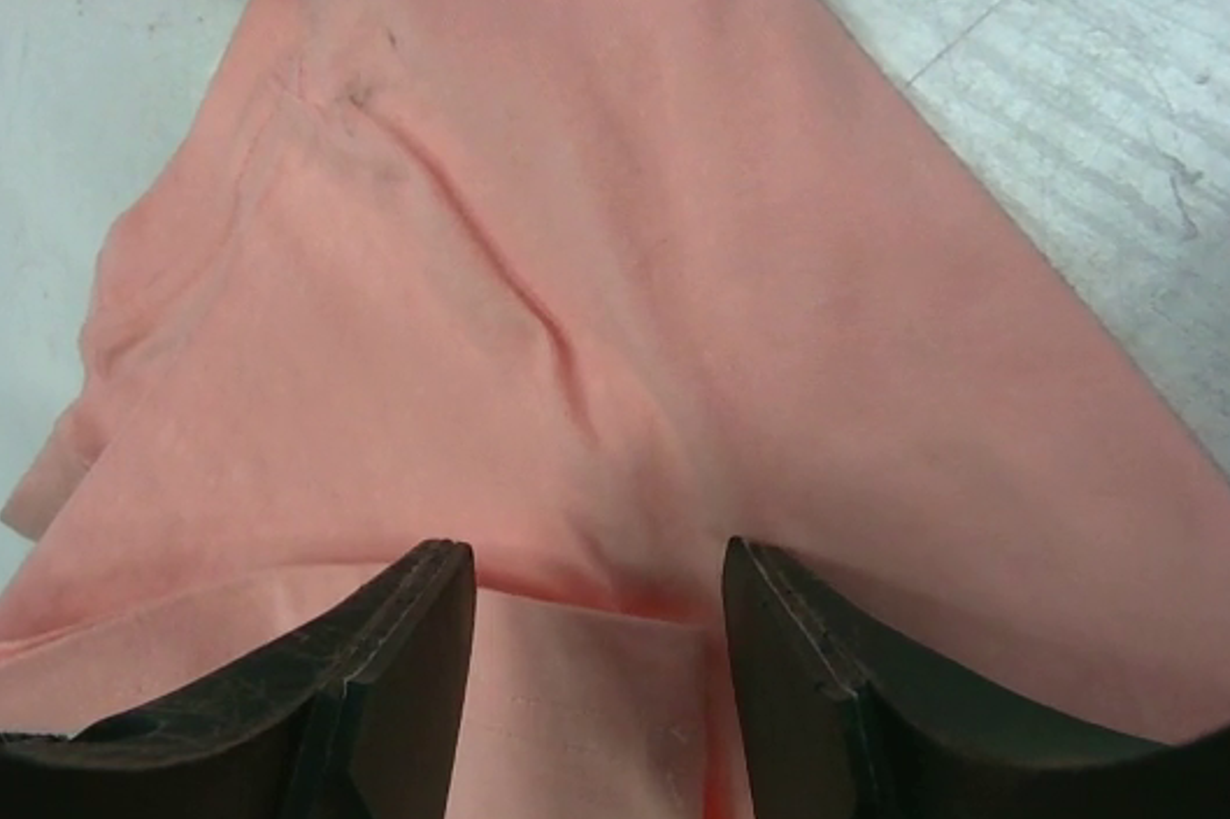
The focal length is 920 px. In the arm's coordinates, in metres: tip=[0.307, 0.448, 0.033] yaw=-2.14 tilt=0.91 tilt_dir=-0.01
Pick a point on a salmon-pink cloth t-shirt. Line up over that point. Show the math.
Salmon-pink cloth t-shirt: at (549, 250)
Spot straight below the gripper: (636, 527)
Error right in the picture: about -0.015 m
Error up in the picture: about 0.048 m
Picture right, in the arm's axes = (cos(yaw), sin(yaw)) = (cos(-2.14), sin(-2.14)) = (-0.539, -0.842)
Picture up, in the arm's axes = (-sin(yaw), cos(yaw)) = (0.842, -0.539)
Move = error right * picture right + error up * picture up = -0.015 * (-0.539, -0.842) + 0.048 * (0.842, -0.539) = (0.049, -0.013) m
Target = tip + move = (0.307, 0.448) + (0.049, -0.013) = (0.356, 0.435) m
Length of the move = sqrt(0.049^2 + (-0.013)^2) = 0.051 m
Lined up to begin with (within 0.02 m)? 0.051 >= 0.02, so no
